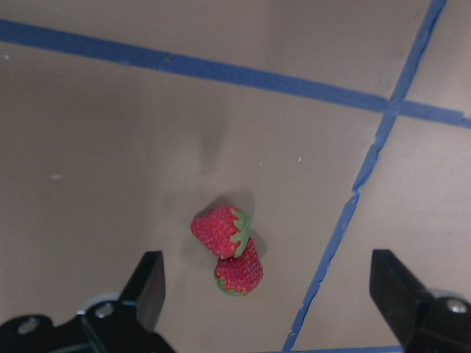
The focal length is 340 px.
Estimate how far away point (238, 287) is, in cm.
21.9
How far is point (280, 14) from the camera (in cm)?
17.4
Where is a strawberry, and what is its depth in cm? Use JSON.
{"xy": [221, 228], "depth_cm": 19.9}
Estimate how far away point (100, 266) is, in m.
0.224
